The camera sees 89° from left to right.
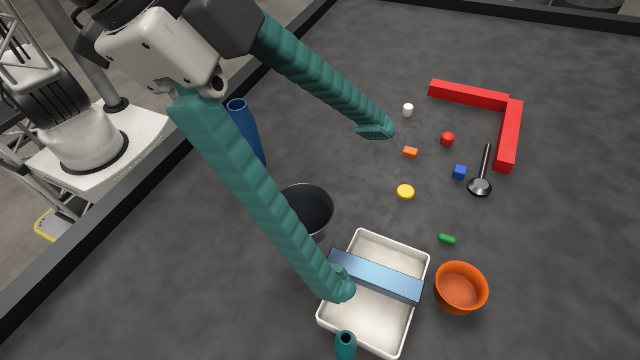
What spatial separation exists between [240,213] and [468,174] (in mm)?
439

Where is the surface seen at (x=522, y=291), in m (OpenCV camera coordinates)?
(0.301, 0.166, 0.484)

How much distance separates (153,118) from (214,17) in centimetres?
111.4

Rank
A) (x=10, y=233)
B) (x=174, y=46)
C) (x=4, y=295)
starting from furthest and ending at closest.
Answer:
(x=10, y=233) → (x=4, y=295) → (x=174, y=46)

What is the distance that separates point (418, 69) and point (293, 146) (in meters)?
0.416

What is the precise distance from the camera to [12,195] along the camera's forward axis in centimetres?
178.0

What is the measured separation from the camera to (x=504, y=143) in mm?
634

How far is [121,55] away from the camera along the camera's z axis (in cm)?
18.4

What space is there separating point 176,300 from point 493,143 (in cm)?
66.1

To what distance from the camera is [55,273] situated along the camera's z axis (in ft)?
1.694

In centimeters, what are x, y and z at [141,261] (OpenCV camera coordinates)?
(-30.0, 13.7, 54.7)

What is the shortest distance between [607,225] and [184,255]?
0.711 m

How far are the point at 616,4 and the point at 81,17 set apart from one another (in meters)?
4.303

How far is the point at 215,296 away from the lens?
503 millimetres

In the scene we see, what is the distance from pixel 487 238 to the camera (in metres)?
0.541

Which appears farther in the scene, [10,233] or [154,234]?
[10,233]

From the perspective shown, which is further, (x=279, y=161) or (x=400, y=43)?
(x=400, y=43)

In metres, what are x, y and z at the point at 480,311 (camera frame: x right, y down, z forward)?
(0.231, 0.189, 0.469)

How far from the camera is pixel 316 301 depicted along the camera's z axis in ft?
1.608

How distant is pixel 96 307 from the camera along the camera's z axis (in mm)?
502

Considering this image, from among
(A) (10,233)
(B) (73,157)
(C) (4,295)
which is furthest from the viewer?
(A) (10,233)

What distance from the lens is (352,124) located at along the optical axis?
28.97 inches
